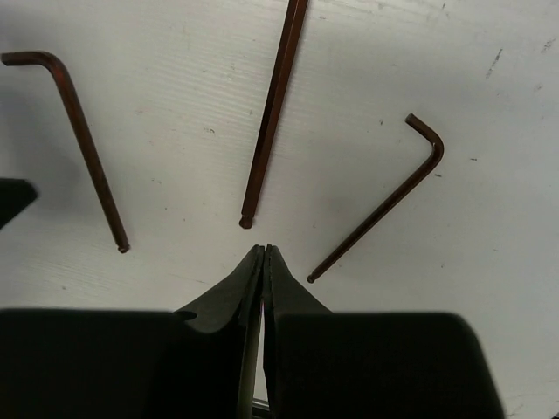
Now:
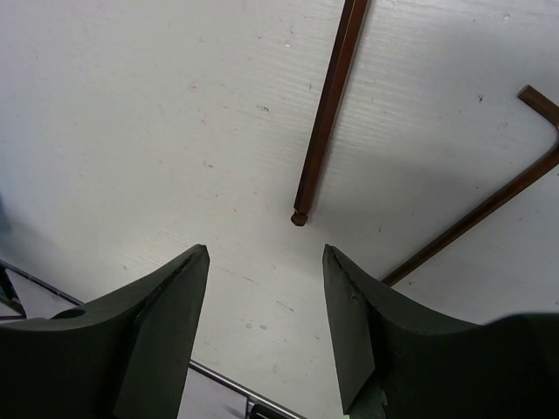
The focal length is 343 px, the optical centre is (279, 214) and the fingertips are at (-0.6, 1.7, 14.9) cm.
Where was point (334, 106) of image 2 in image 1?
[274, 127]
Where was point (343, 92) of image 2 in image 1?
[280, 116]
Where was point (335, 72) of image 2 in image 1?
[274, 99]
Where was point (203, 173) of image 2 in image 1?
[152, 189]
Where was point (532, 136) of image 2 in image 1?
[416, 149]
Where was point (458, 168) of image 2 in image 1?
[370, 174]
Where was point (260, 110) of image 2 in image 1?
[207, 132]
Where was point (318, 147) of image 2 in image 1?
[261, 161]
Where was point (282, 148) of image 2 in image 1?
[228, 164]
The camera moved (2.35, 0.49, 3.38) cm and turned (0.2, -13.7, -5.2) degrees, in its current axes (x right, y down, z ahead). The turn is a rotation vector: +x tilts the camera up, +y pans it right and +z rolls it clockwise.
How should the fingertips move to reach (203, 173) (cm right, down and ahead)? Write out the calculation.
Match in image 1: (152, 189)
Lens distortion: small
Corrected for the turn = (152, 189) rotated by (-0.2, 13.7, 5.2) degrees = (242, 184)
Disparity in x = 242 - 203 = 39 px
Pixels from centre = 242 - 279 = -37 px
Depth = (focal length * move right - pixels from centre * move ahead) / disparity = (343 * 2.35 - (-37) * 3.38) / 39 = (806.05 - (-125.06)) / 39 = 931.11 / 39 = 23.9 cm
Right of the camera = (x - centre x) * depth / focal length = (203 - 279) * 23.9 / 343 = -5.3 cm
Down from the camera = (y - centre y) * depth / focal length = (173 - 214) * 23.9 / 343 = -2.9 cm
Offset = (right, down, depth) - fingertips = (-5.3, -2.9, 23.9) - (-0.6, 1.7, 14.9) = (-4.7, -4.6, 9.0) cm
Between the fingers? no
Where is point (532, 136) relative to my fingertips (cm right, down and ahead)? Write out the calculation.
Match in image 1: (416, 149)
Lens distortion: small
Corrected for the turn = (416, 149) rotated by (-0.2, 13.7, 5.2) degrees = (530, 160)
Disparity in y = 160 - 136 = 24 px
Pixels from centre = 160 - 214 = -54 px
Depth = (focal length * move down - pixels from centre * move ahead) / disparity = (343 * 0.49 - (-54) * 3.38) / 24 = (168.07 - (-182.52)) / 24 = 350.59 / 24 = 14.6 cm
Right of the camera: about 10.9 cm
Down from the camera: about -3.4 cm
Offset = (right, down, depth) - fingertips = (10.9, -3.4, 14.6) - (-0.6, 1.7, 14.9) = (11.5, -5.1, -0.3) cm
Between the fingers? no
